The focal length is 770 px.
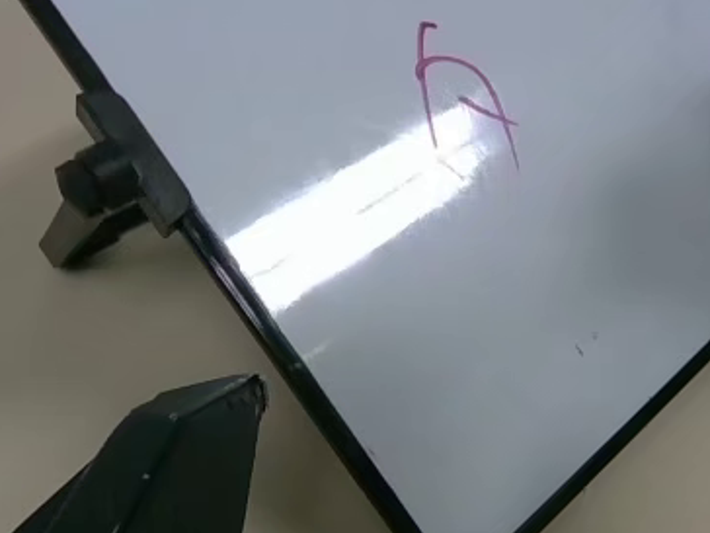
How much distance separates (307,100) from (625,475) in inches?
5.07

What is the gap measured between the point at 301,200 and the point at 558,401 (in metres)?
0.08

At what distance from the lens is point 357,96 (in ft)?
0.66

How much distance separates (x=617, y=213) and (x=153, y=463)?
0.587ft

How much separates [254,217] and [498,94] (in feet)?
0.26

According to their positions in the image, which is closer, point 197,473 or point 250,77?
point 197,473

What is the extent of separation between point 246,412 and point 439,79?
0.442ft

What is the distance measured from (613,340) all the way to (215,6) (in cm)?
13.3

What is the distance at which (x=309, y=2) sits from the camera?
203 mm

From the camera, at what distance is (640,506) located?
0.19 meters

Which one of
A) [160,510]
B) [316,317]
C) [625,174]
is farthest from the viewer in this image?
[625,174]

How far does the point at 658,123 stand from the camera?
0.772 ft

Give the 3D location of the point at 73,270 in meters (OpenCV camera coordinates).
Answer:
(-0.089, 0.002, 0.259)

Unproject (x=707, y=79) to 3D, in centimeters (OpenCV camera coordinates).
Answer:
(11.7, -6.3, 24.9)

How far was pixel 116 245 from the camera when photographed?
26.5 centimetres

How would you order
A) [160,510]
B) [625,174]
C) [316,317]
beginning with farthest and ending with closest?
1. [625,174]
2. [316,317]
3. [160,510]

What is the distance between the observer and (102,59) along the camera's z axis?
0.18 m

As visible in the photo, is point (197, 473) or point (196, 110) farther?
point (196, 110)

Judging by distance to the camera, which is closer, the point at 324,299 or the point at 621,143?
the point at 324,299

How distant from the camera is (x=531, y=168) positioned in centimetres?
21.3

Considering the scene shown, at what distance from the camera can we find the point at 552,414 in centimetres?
19.4

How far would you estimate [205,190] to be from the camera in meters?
0.18

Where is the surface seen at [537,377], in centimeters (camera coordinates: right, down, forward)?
(4.8, 2.9, 19.6)
